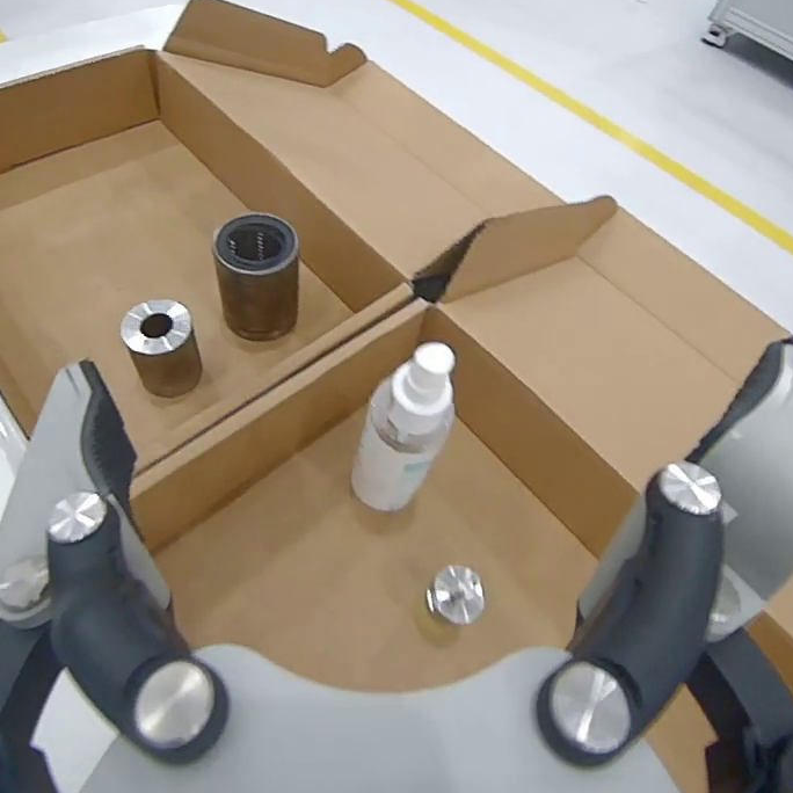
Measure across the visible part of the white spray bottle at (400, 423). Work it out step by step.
Actual size: about 3.9 cm
Opposite edges: (368, 409), (444, 442)
Size in pixels = sqrt((444 - 368)^2 + (442 - 409)^2) = 83 px
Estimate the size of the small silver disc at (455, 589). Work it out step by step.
Actual size: about 2.6 cm
Opposite edges: (455, 565), (455, 625)
Size in pixels = 625 - 565 = 60 px
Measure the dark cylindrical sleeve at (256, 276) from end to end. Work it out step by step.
Actual size: about 8.4 cm
Opposite edges: (256, 212), (256, 341)
Size in pixels = 341 - 212 = 129 px
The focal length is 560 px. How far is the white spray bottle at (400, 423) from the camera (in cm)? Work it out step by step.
Depth = focal length * actual size / size in pixels = 560 * 3.9 / 83 = 26.3 cm
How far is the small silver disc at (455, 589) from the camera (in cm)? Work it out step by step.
Depth = focal length * actual size / size in pixels = 560 * 2.6 / 60 = 24.3 cm
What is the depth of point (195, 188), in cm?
45.1
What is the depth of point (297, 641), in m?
0.277
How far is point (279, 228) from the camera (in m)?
0.346
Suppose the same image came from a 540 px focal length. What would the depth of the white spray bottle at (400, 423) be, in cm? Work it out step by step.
Depth = focal length * actual size / size in pixels = 540 * 3.9 / 83 = 25.4 cm
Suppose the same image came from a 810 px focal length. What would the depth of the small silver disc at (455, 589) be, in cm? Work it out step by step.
Depth = focal length * actual size / size in pixels = 810 * 2.6 / 60 = 35.1 cm
